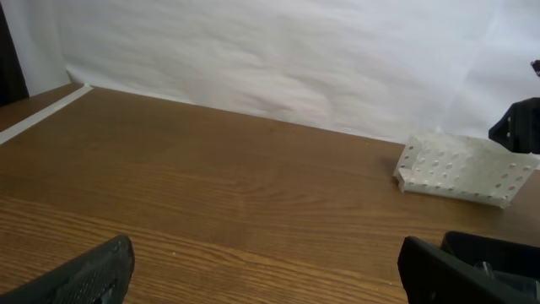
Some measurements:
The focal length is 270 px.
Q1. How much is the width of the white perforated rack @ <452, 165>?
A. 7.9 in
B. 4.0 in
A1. B

